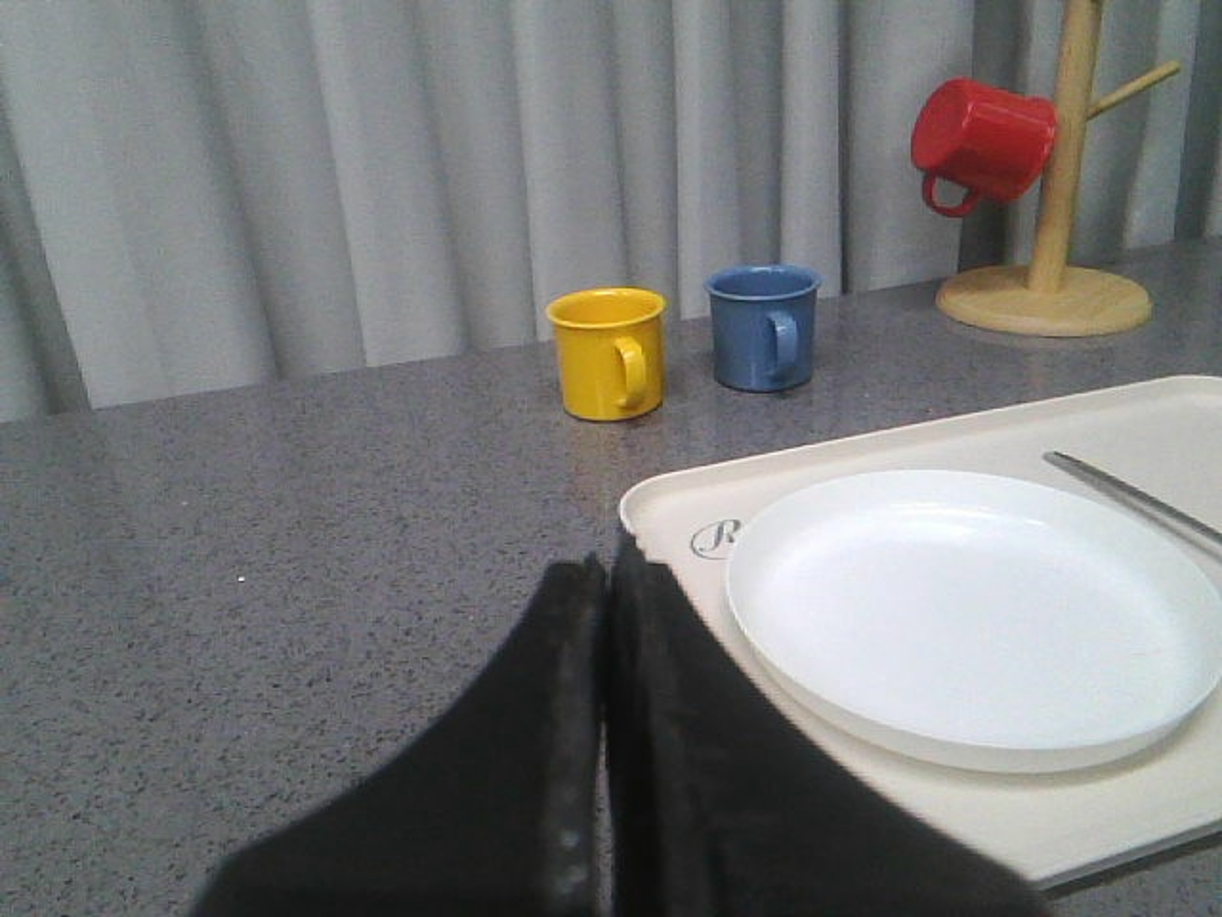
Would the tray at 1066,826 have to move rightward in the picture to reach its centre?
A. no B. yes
A. no
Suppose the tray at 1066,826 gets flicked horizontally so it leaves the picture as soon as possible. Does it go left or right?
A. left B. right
B. right
